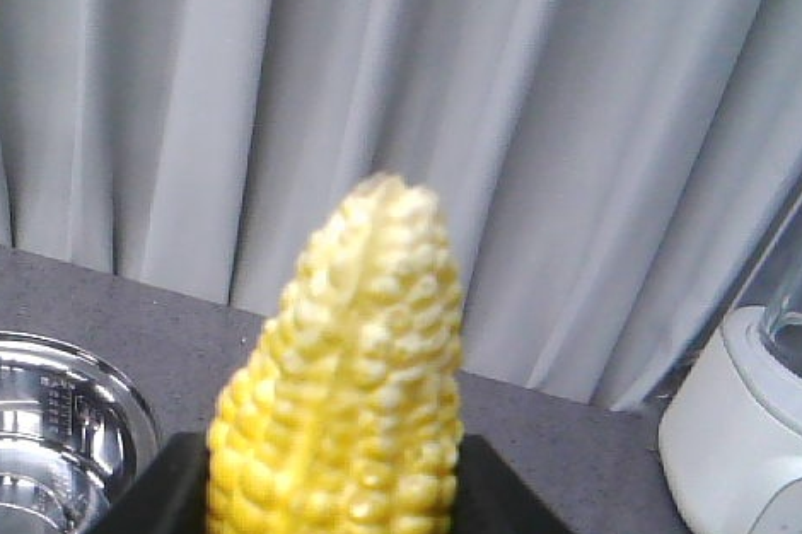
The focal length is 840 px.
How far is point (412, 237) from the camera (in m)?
0.10
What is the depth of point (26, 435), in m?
0.62
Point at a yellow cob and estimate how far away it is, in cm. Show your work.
Location: (337, 430)
Opposite edges: (209, 443), (456, 457)
Size in the image = √((456 − 209)² + (457 − 443)²) = 247 px
True size ≈ 3.2 cm
Distance from the camera = focal length × true size / size in the image = 840 × 3.2 / 247 = 10.9 cm
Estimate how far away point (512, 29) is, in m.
0.72
